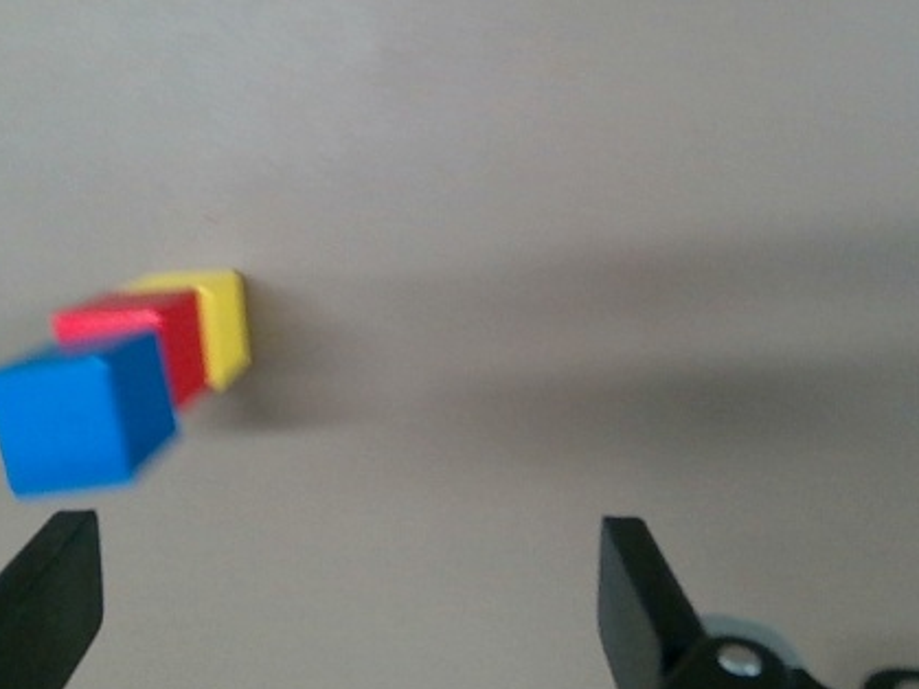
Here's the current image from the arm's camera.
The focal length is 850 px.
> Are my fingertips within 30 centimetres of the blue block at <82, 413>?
yes
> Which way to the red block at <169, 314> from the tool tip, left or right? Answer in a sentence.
The side of the gripper that the red block at <169, 314> is on is the left.
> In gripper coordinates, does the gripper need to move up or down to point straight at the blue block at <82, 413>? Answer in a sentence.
In the end effector's frame, the vertical direction toward the blue block at <82, 413> is down.
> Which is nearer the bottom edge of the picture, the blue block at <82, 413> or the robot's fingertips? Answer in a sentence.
The robot's fingertips are nearer the bottom of the picture than the blue block at <82, 413>.
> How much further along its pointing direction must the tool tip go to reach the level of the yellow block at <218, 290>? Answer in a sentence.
The along-axis distance from the fingertips to the yellow block at <218, 290> works out to 25.6 centimetres.
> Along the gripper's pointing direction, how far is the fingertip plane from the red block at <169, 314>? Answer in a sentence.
The forward offset of the red block at <169, 314> from the gripper's fingertips along the tool axis is 19.8 centimetres.
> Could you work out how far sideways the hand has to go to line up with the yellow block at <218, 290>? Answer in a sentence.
Measured sideways from the fingers, the position of the yellow block at <218, 290> is 8.4 centimetres left.
